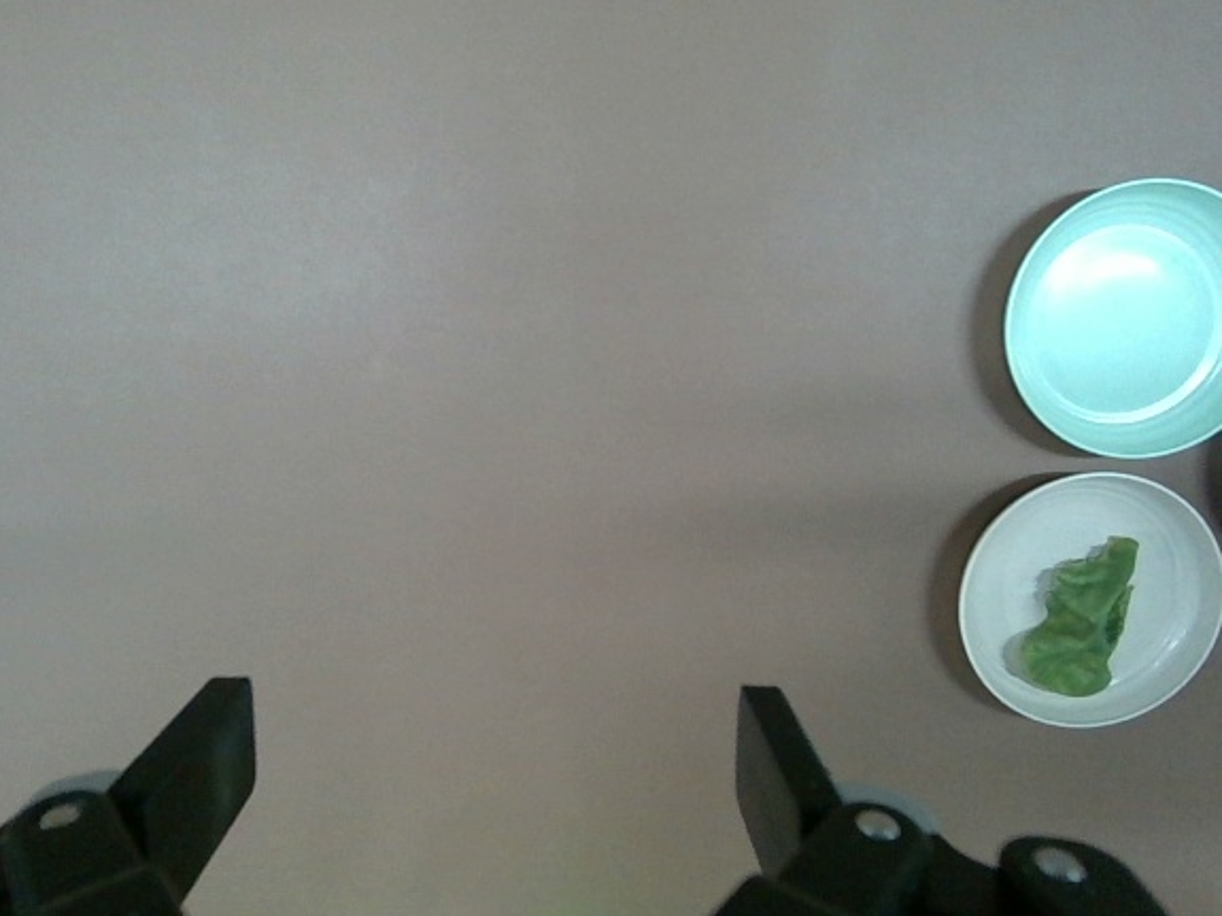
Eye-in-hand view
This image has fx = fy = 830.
The small wrinkled green lettuce leaf at (1067, 649) and the pale mint-green plate at (1116, 294) are 26.2 cm apart.
In the real world, the longest dimension of the small wrinkled green lettuce leaf is about 11.0 cm.
